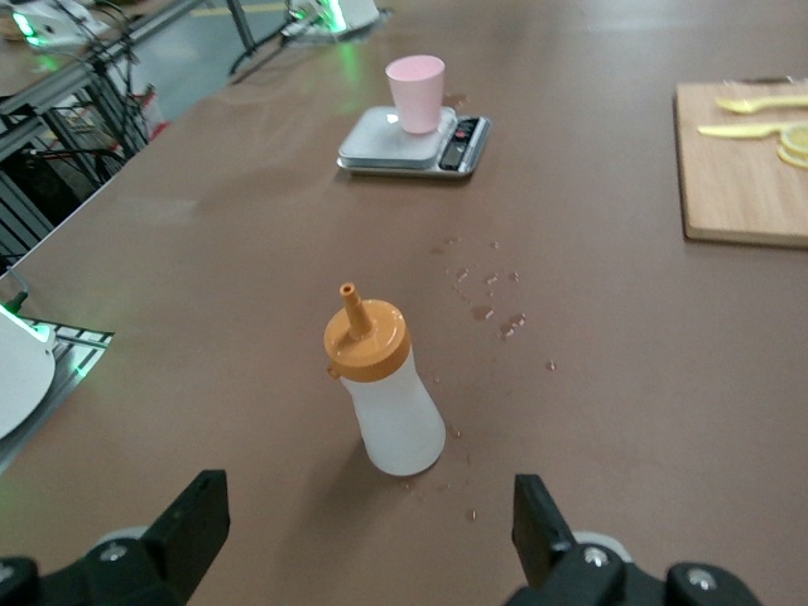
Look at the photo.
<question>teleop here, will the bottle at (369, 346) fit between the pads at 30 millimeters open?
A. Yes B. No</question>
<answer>B</answer>
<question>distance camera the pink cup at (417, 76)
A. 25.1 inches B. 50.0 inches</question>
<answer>A</answer>
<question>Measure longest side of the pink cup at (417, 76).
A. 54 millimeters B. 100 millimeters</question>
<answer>B</answer>
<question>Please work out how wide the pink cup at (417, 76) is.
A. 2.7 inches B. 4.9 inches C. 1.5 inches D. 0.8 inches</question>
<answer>A</answer>
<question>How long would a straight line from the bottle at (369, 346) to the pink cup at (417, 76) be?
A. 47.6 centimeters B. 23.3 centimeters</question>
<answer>A</answer>
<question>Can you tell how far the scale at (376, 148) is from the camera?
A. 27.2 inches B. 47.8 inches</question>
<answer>A</answer>
